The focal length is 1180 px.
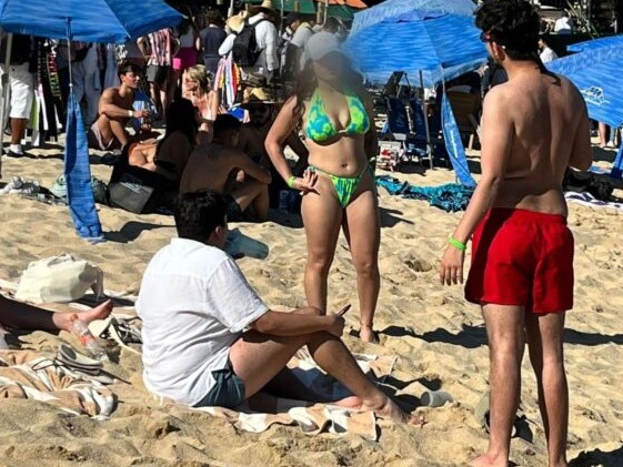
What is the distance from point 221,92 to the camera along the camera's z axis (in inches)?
534

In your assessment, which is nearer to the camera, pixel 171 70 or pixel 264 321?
pixel 264 321

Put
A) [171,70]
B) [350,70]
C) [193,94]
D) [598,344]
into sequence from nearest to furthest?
[350,70] → [598,344] → [193,94] → [171,70]

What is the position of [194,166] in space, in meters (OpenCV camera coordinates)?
(-0.79, -0.45, 8.06)

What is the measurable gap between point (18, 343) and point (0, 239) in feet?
7.68

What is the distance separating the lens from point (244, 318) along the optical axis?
13.8ft

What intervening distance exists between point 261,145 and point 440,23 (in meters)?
4.84

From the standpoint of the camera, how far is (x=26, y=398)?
4157 mm

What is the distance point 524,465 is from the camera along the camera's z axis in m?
4.35

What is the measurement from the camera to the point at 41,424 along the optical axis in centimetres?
389

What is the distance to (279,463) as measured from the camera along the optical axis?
393 cm

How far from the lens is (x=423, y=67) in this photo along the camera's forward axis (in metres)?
12.5

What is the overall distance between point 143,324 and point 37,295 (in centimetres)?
145

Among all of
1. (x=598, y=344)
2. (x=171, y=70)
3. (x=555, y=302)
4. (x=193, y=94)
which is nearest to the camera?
(x=555, y=302)

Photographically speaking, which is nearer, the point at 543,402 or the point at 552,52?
the point at 543,402

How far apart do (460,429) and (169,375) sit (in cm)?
116

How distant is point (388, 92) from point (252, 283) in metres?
9.32

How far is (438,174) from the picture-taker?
12687mm

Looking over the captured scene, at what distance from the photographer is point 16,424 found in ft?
12.6

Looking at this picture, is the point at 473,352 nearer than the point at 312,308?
No

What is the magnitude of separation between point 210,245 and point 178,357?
0.43 metres

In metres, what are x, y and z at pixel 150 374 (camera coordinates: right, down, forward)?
(-0.60, 0.53, 4.43)

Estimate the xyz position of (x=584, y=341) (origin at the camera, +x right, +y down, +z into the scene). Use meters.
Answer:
(1.56, 0.62, 6.80)
